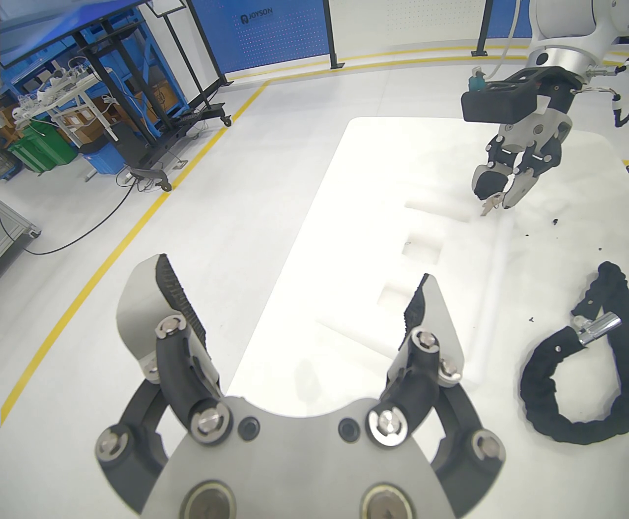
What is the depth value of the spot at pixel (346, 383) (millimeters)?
About 277 millimeters
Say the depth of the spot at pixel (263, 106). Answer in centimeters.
About 241.9 centimeters
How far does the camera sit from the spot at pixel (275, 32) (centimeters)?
About 255.1 centimeters
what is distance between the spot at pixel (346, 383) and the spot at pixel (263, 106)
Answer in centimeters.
About 283.3 centimeters
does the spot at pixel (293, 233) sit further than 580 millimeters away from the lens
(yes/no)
Yes
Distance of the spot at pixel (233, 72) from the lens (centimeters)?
About 313.0 centimeters
